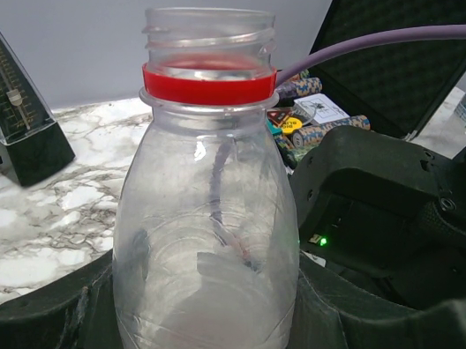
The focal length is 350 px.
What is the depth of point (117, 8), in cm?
57.7
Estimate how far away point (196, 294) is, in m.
0.085
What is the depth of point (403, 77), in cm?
56.3
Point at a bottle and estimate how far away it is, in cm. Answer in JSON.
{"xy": [206, 246], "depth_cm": 8.3}
